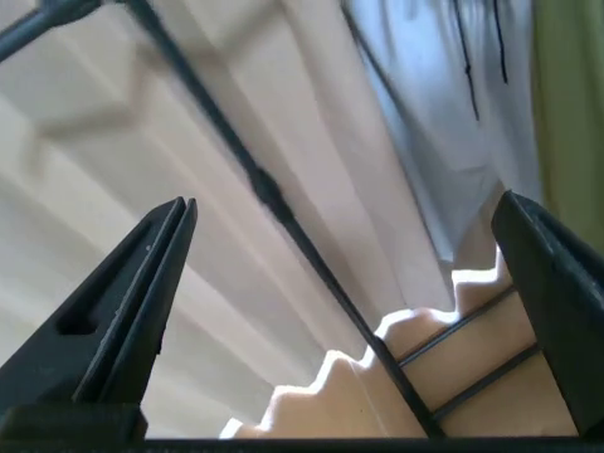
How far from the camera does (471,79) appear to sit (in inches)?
24.19

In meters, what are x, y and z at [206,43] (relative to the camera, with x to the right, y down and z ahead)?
(-0.149, -0.286, 0.640)

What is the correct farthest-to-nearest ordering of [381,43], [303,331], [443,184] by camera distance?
[303,331], [443,184], [381,43]

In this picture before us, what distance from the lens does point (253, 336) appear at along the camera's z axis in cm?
100.2

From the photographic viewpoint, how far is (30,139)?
0.57 m

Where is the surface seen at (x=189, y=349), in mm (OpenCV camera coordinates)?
(-268, 290, 978)

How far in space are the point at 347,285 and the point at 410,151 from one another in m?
0.43

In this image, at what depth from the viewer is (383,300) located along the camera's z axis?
120.2 centimetres

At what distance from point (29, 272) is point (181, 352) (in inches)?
15.33

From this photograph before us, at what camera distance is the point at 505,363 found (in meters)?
1.06

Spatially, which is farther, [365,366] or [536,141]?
[365,366]

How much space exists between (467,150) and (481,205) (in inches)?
8.85

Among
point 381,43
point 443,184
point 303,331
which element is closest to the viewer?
point 381,43

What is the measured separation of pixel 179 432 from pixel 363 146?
36.80 inches

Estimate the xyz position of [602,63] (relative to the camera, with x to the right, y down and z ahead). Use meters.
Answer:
(0.380, -0.207, 0.503)

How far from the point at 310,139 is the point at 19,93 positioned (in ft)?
1.51

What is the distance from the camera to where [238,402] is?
1144 millimetres

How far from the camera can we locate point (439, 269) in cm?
103.8

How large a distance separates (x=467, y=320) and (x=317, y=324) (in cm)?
43.5

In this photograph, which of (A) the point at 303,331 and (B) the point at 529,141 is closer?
(B) the point at 529,141

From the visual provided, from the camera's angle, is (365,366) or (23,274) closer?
(23,274)

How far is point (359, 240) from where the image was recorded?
39.62 inches

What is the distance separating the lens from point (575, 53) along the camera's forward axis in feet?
1.69
